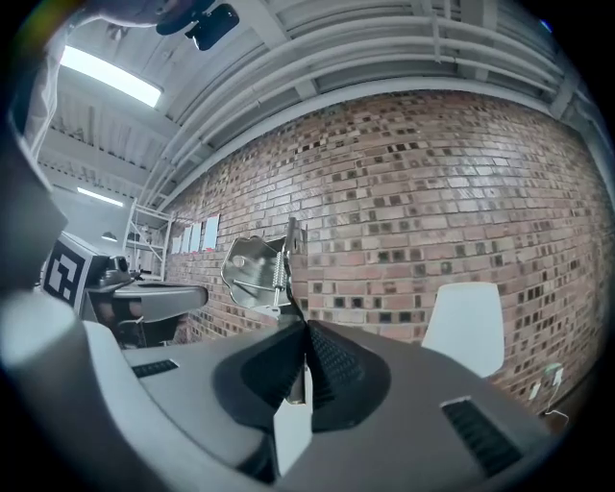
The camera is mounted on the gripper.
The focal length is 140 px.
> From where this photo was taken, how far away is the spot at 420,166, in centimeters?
Estimated at 50.4 centimeters.
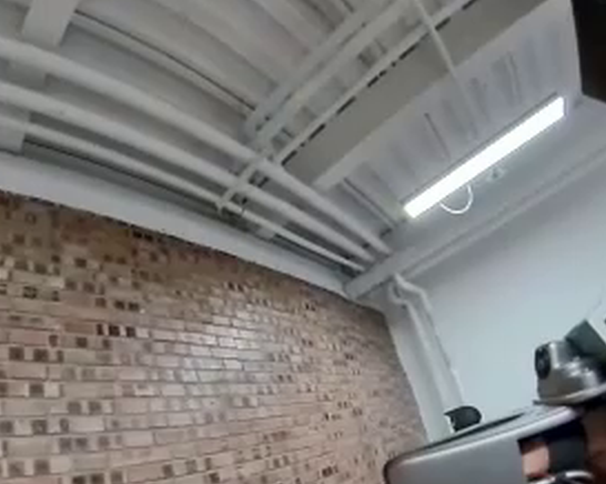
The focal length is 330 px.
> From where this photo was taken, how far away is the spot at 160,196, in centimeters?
Estimated at 173.3 centimeters.
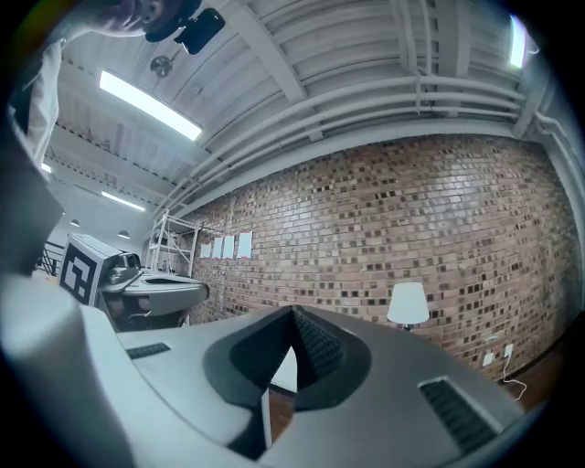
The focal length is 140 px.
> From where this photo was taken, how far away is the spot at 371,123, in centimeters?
Estimated at 110.3 centimeters.
